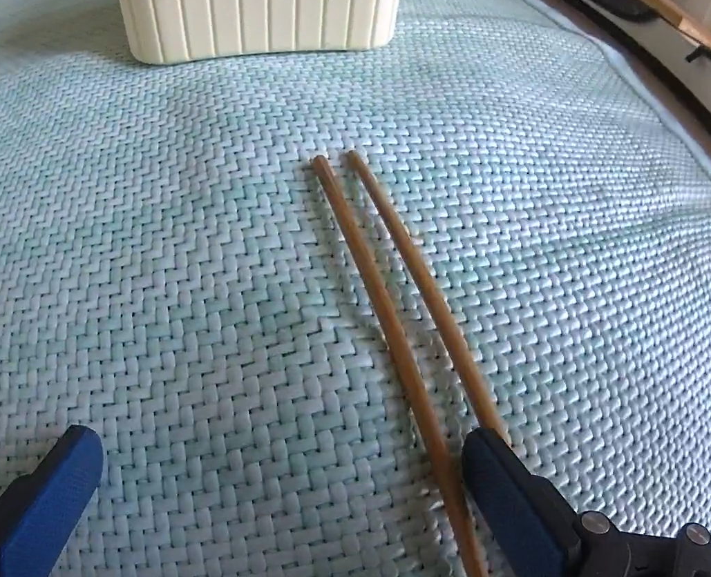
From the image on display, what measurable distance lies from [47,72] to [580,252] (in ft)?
1.012

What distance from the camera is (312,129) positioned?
17.4 cm

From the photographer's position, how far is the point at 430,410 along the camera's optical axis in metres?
0.113

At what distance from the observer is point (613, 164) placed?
210 millimetres

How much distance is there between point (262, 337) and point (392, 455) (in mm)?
50

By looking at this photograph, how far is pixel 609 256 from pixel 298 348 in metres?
0.143

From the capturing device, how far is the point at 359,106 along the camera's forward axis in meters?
0.188

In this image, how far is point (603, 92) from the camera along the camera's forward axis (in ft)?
0.875

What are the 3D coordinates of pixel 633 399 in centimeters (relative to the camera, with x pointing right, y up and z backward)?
(10.6, -3.9, -13.1)

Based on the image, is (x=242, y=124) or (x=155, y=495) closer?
(x=155, y=495)

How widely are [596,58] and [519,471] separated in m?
0.378

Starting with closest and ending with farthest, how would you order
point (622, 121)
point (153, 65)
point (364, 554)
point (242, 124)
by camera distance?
point (364, 554), point (242, 124), point (153, 65), point (622, 121)

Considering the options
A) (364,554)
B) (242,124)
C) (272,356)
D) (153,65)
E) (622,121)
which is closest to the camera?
(364,554)

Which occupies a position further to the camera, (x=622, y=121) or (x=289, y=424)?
(x=622, y=121)

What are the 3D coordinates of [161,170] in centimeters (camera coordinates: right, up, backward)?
(-7.6, 4.9, -15.3)

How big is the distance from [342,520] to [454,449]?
0.121 feet

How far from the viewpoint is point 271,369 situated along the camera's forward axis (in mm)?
116

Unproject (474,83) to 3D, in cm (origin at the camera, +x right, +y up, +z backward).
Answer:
(7.3, 11.8, -22.1)

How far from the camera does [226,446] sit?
0.337ft

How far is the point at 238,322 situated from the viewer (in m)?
0.123

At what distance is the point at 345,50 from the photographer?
8.90 inches

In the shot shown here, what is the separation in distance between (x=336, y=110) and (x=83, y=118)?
125 mm

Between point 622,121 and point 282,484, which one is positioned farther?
point 622,121
